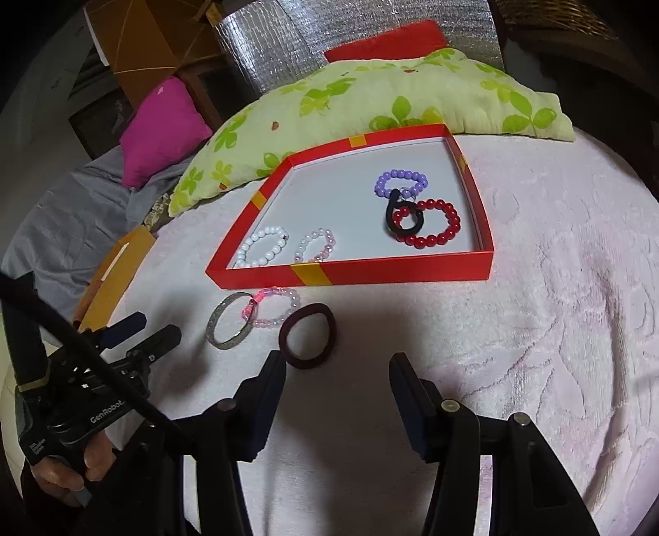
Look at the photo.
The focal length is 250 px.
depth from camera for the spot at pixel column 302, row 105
Estimated at 0.365 m.
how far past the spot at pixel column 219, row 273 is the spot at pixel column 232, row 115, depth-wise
Looks like 0.572 m.
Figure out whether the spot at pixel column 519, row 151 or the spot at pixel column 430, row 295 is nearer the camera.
The spot at pixel column 430, row 295 is nearer the lens.
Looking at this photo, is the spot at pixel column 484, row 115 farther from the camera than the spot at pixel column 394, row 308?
Yes.
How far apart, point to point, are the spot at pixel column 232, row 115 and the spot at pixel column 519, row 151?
Around 1.041 m.
